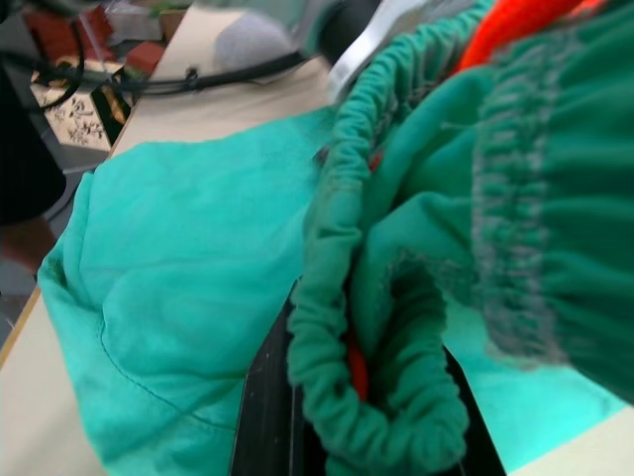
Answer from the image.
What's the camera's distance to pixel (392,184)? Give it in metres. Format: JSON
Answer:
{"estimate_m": 0.068}
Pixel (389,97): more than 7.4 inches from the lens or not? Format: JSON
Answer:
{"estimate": false}
